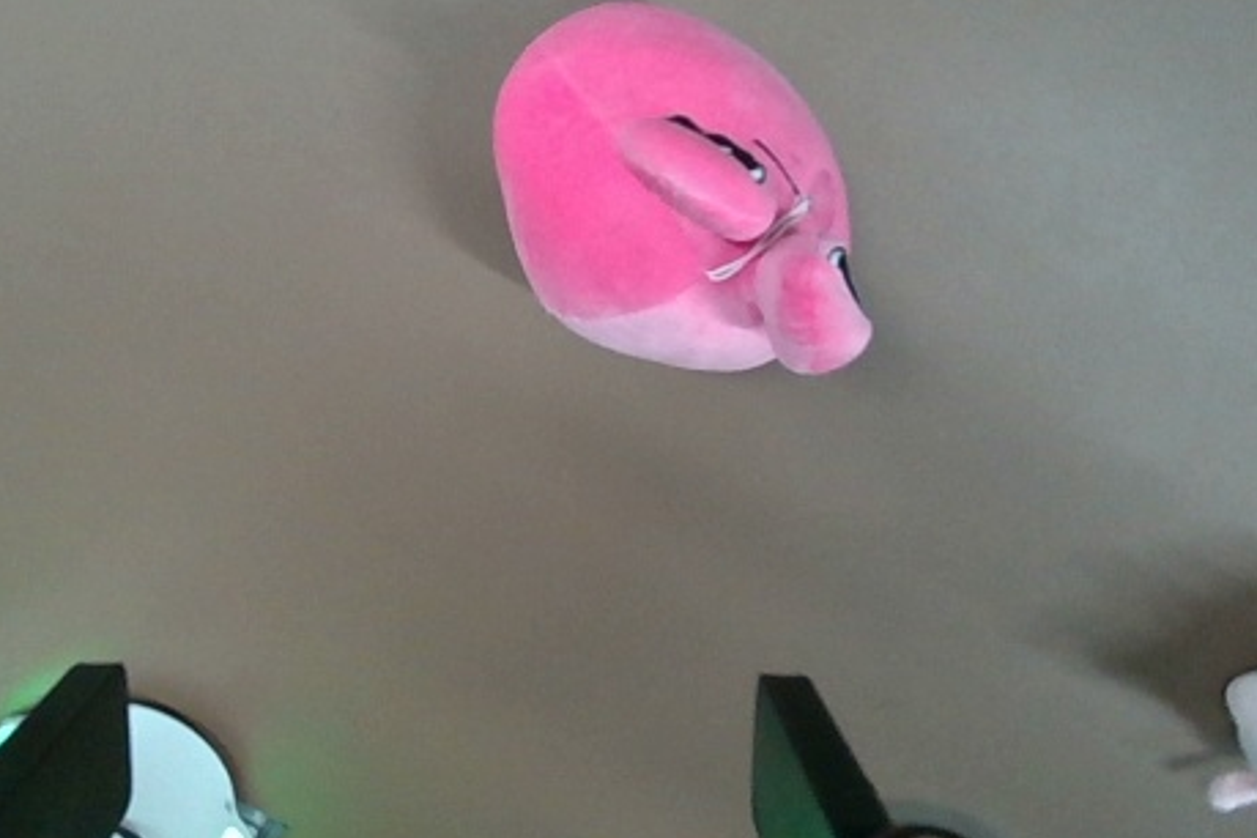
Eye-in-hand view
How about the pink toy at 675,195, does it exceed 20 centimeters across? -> Nope
